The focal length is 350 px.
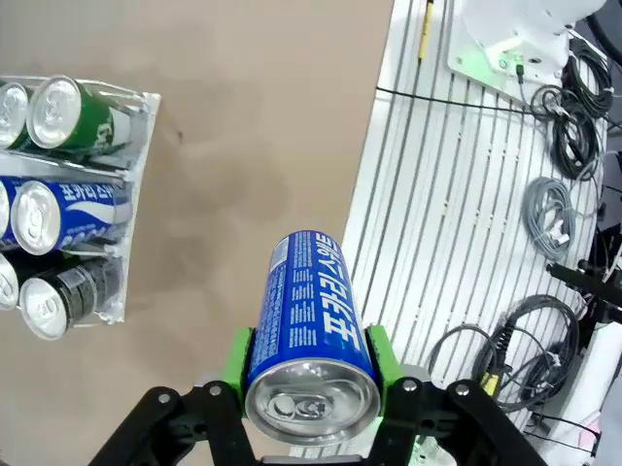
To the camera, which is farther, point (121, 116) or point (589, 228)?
point (589, 228)

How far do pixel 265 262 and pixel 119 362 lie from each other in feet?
0.733

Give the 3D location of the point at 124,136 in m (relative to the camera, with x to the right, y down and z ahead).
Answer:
(-0.167, -0.088, 0.272)

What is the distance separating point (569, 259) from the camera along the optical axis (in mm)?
543

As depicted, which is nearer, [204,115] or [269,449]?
[204,115]

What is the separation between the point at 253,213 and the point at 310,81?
15.0 centimetres

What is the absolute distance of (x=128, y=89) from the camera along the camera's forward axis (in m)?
0.317

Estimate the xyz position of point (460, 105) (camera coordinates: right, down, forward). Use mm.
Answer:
(234, -207, 497)

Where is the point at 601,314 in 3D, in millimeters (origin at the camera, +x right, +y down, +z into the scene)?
(595, 163, 534)

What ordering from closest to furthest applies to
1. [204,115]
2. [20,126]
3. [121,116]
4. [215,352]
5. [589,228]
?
[20,126] → [121,116] → [204,115] → [215,352] → [589,228]

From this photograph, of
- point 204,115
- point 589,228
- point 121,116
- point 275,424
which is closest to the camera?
point 275,424

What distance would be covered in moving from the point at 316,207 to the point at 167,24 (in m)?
0.264

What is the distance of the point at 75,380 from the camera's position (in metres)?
0.355

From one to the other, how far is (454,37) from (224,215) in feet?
1.477

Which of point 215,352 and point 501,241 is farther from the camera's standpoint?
point 501,241

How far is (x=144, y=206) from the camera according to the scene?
338 millimetres

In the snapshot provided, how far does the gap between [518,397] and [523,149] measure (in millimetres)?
486

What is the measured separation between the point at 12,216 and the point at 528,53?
669mm

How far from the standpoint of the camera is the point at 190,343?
36.3 cm

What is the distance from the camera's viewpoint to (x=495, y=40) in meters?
0.436

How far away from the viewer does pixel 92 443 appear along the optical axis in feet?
1.211

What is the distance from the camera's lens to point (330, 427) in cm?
11.5

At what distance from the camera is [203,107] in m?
0.331
